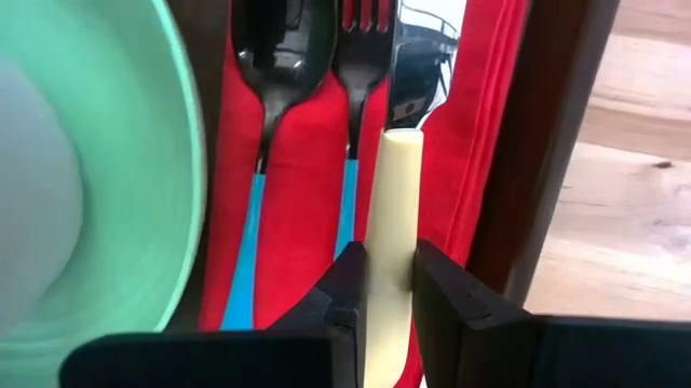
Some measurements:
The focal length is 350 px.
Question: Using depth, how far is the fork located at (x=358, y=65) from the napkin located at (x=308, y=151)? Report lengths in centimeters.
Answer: Roughly 4.1 cm in a straight line.

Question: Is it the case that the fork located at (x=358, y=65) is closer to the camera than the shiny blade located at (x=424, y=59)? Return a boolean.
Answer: false

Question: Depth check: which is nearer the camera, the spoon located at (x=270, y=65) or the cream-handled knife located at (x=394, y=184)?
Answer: The cream-handled knife is closer.

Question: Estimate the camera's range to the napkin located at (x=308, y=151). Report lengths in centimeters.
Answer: About 15.1 cm from the camera.

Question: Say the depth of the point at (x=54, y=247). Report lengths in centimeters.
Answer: Looks like 13.5 cm.

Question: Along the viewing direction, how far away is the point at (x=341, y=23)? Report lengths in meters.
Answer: Maybe 0.138 m.

